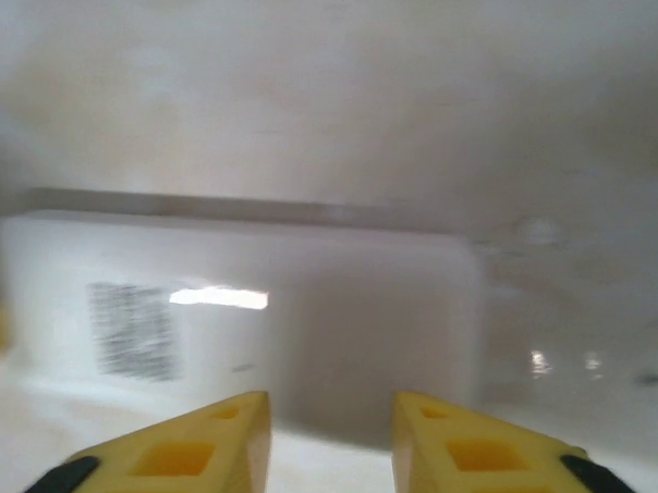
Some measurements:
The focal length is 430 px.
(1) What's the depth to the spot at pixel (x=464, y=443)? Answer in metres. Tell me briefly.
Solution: Roughly 0.071 m.
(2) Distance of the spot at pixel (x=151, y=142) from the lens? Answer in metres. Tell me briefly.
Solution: 0.115 m, roughly.
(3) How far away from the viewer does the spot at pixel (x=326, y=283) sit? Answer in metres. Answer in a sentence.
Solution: The depth is 0.093 m.
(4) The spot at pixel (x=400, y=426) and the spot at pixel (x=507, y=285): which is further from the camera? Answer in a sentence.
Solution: The spot at pixel (x=507, y=285) is further.
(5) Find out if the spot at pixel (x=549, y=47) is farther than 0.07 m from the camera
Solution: yes
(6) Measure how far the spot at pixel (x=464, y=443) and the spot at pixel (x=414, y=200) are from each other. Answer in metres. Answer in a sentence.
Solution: I'd say 0.054 m.
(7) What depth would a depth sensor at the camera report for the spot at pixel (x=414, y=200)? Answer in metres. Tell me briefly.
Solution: 0.103 m.
